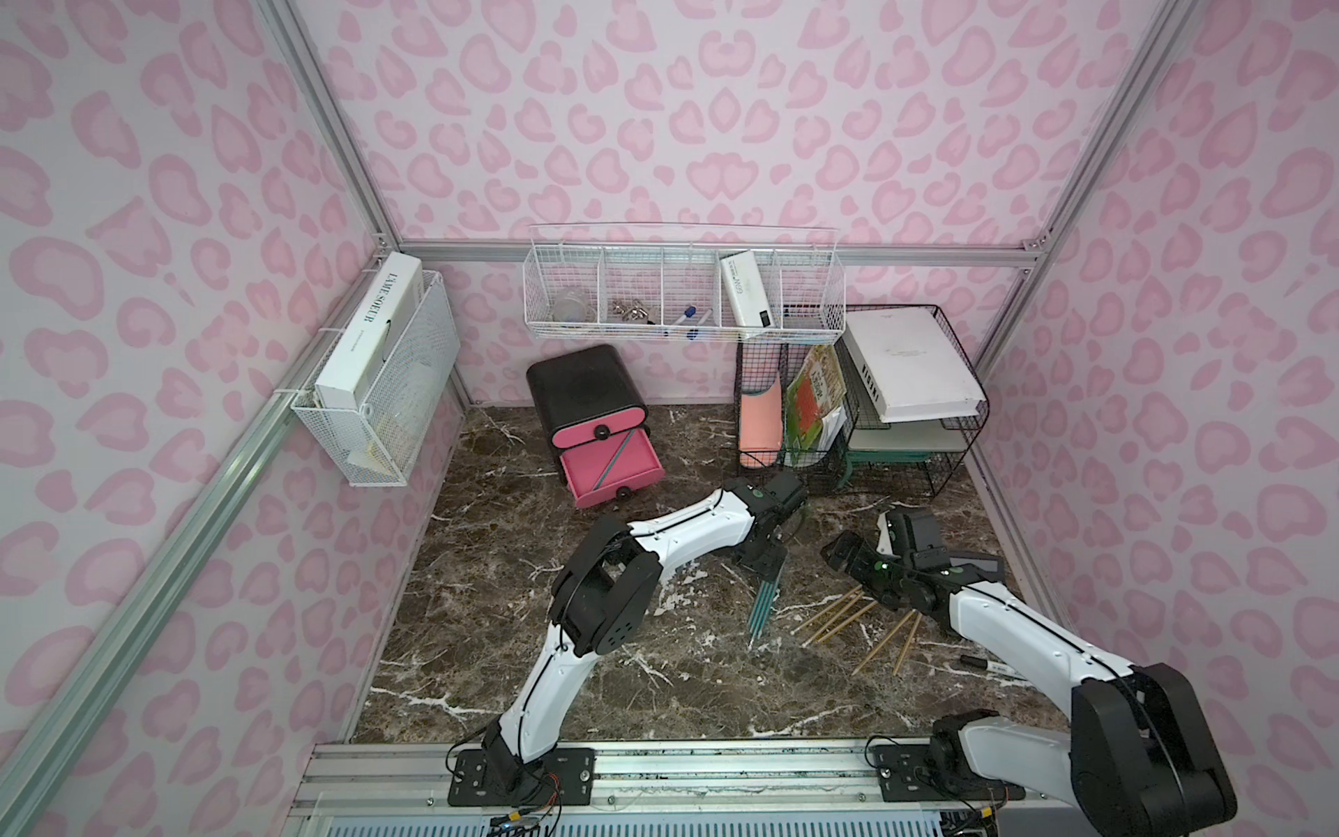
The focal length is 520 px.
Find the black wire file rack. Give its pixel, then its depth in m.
(797, 413), 1.110 m
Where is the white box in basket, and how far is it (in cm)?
(749, 297), 93.5 cm
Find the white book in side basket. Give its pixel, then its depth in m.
(362, 352), 0.694 m
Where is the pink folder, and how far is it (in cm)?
(760, 418), 115.0 cm
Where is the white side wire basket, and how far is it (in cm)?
(379, 443), 73.8 cm
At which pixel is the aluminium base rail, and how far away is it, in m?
(415, 780), 0.763 m
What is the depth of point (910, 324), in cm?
103.5
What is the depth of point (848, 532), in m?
0.823
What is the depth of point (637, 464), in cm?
102.5
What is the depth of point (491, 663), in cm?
85.6
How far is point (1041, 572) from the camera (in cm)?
100.7
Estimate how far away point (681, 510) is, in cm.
63.5
